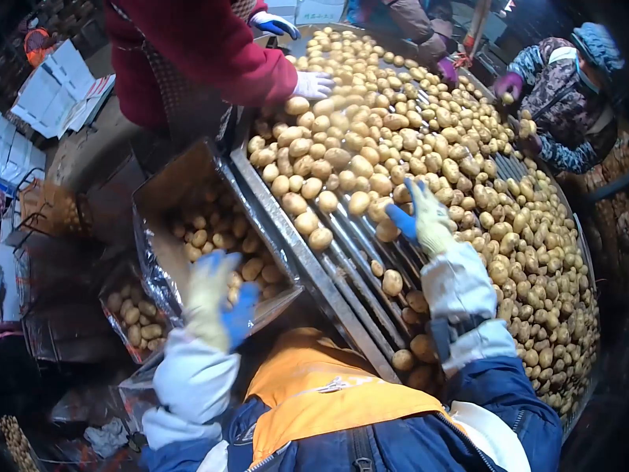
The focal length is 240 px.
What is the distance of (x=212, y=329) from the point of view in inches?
11.38

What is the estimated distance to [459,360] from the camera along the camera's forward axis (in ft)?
0.91

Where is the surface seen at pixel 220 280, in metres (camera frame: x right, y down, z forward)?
(-0.137, 0.065, 0.329)

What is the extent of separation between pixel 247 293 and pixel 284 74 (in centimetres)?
44.6

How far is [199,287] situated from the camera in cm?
32.4

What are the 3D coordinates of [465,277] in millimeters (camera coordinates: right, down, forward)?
(234, 64, 316)

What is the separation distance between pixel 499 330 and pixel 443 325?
0.321ft

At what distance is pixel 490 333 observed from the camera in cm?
25.9

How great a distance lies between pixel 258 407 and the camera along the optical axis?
29.8 centimetres

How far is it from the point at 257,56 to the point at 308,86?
193 millimetres

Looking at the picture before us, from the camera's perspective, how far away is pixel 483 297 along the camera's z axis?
29.8 centimetres

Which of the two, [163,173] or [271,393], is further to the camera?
[163,173]

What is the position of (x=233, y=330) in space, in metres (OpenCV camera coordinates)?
(-0.111, 0.132, 0.304)

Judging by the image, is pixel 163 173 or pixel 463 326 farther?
pixel 163 173

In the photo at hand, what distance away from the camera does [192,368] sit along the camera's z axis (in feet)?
0.82

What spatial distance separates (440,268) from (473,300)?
0.249 ft

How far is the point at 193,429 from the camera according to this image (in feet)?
0.74

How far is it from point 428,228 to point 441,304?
13.1 cm

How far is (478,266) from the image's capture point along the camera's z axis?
32.2cm

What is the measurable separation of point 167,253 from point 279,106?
463 millimetres
